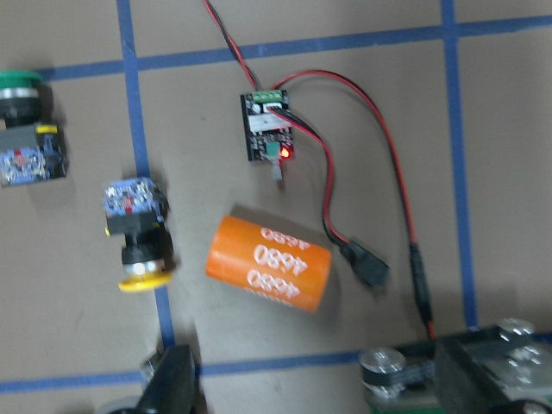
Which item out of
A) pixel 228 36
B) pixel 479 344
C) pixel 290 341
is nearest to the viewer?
pixel 479 344

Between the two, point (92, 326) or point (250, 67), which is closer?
point (250, 67)

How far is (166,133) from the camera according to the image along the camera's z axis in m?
0.30

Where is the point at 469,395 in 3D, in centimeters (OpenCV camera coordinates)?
(5.6, 5.5, 11.7)

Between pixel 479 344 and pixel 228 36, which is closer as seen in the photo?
pixel 479 344

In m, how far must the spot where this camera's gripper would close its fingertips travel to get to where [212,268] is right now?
0.13

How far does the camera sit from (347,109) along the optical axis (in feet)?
0.98

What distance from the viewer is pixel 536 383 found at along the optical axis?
0.25 m

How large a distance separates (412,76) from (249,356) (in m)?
0.25

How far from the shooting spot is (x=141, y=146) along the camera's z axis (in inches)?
12.08

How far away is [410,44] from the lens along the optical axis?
29.5cm

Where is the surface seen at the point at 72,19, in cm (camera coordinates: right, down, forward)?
(-15.5, -14.2, 29.9)

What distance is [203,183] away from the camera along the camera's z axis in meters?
0.31

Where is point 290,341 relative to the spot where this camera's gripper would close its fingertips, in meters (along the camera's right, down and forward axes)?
(-0.003, 0.048, 0.157)

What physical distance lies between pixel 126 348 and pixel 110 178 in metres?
0.14

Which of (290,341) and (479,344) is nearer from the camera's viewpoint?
(479,344)

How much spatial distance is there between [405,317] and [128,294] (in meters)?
0.22

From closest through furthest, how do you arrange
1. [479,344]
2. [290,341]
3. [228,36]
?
[479,344]
[228,36]
[290,341]

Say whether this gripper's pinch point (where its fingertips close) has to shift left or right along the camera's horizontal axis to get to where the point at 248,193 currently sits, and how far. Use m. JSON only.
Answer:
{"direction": "left", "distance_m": 0.035}

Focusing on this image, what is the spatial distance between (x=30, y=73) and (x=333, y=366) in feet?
1.03

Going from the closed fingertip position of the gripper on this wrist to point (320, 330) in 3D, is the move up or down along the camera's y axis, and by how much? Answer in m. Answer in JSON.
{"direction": "down", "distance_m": 0.039}

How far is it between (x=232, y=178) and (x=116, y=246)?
0.11m

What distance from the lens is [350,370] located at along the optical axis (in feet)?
1.04

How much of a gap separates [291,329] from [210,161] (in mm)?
146

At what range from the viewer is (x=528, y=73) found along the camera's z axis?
0.29 metres

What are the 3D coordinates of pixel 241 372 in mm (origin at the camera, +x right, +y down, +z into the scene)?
(-29, 131, 320)

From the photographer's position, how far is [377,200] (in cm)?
30.6
